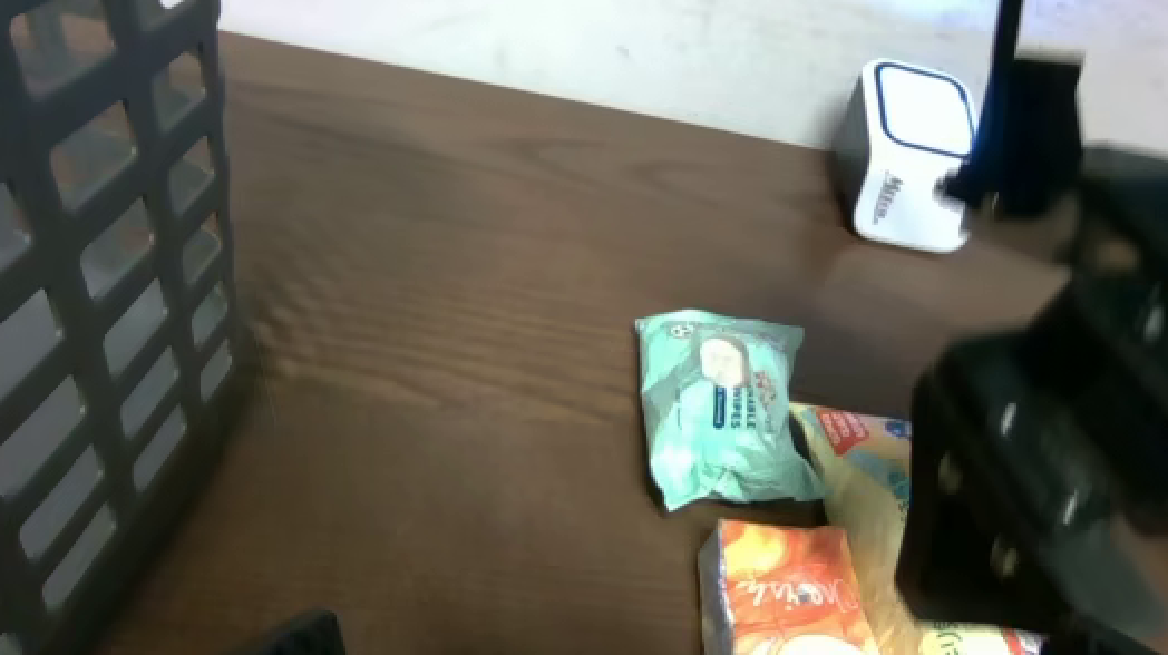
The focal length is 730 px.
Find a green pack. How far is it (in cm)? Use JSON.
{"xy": [723, 455], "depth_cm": 29.3}
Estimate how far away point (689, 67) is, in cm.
54.5
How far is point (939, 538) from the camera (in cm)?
17.9
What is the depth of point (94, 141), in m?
0.155
